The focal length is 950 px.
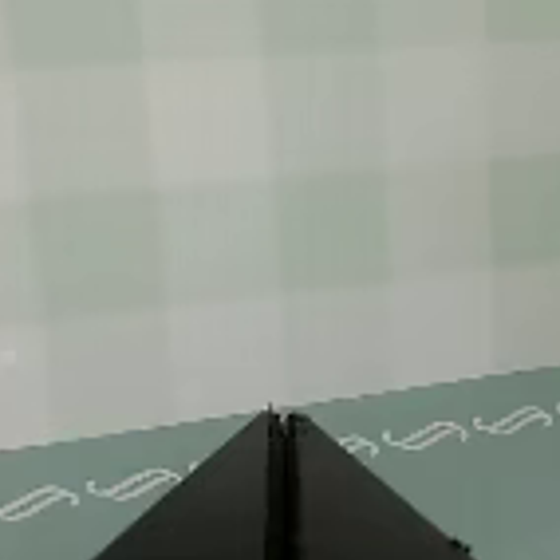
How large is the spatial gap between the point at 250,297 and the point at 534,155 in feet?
0.371

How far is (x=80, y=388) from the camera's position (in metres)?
0.304

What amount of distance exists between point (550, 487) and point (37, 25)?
242 millimetres

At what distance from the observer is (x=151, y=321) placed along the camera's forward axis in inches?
12.10

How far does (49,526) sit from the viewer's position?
0.307m

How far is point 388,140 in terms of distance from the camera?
319mm

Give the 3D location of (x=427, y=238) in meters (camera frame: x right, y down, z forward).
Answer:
(0.051, -0.014, 0.328)

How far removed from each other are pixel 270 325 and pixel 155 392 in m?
0.044

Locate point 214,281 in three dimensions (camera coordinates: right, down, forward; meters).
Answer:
(-0.021, 0.001, 0.311)

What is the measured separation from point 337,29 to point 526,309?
121 millimetres

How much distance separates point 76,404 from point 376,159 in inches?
5.01

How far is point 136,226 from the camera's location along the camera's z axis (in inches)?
11.89

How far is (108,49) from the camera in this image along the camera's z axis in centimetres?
29.2

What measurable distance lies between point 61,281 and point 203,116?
0.069 metres

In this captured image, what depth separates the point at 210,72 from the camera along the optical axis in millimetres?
301

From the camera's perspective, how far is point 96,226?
0.299 m

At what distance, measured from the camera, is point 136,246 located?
303 millimetres

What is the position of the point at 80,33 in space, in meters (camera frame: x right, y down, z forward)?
(-0.060, -0.074, 0.289)
